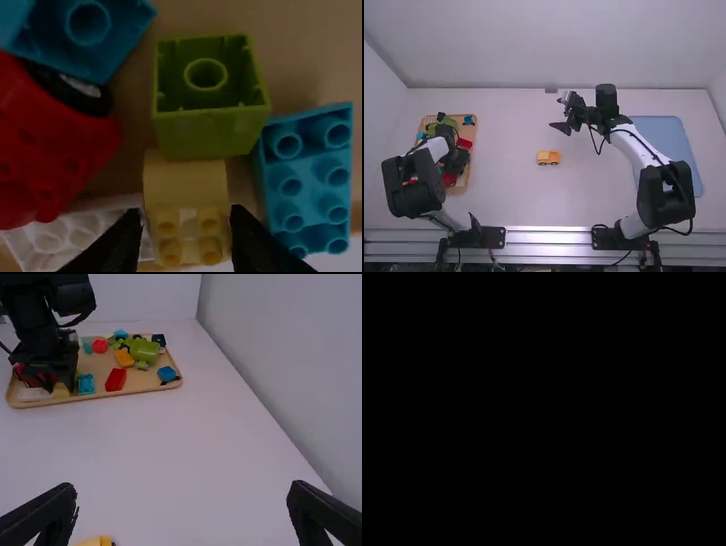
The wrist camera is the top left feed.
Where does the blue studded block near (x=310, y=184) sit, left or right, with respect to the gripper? right
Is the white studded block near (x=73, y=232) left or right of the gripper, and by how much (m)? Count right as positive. -0.050
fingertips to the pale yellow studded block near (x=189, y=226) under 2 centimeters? yes
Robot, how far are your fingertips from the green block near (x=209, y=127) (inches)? 1.9
